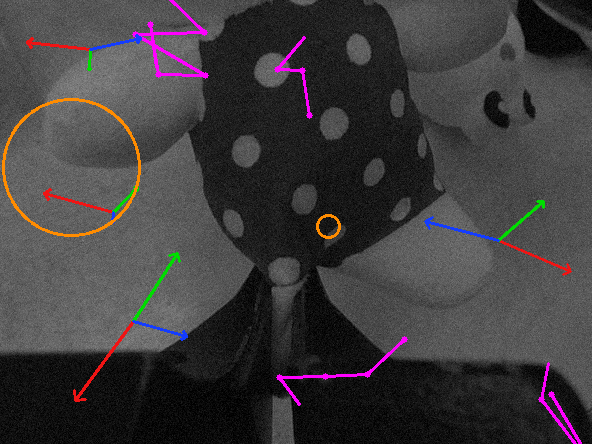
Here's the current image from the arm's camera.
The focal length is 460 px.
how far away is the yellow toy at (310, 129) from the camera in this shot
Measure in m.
0.111

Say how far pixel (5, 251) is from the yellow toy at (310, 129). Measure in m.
0.289

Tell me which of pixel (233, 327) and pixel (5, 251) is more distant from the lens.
pixel (5, 251)

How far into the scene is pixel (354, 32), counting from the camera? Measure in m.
0.113

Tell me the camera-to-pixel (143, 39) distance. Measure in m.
0.109

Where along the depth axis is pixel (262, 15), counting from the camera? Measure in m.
0.108

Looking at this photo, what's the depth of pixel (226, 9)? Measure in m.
0.108

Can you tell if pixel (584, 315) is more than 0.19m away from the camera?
Yes.

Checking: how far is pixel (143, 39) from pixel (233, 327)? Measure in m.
0.071

